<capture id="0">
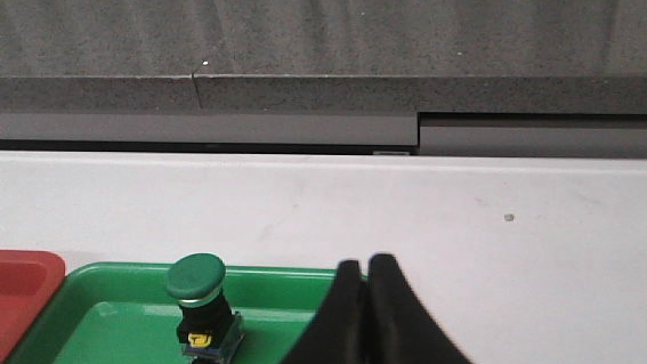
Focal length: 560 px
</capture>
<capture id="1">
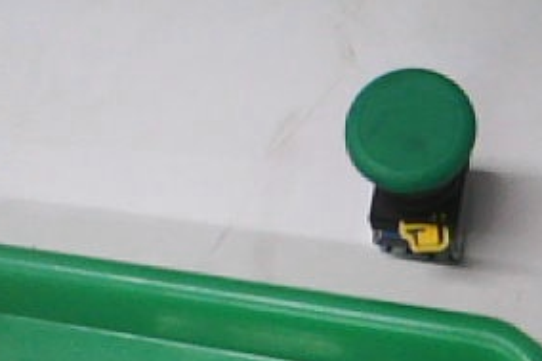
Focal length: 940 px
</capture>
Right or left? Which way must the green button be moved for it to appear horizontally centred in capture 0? Right
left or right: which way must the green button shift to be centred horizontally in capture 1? Left
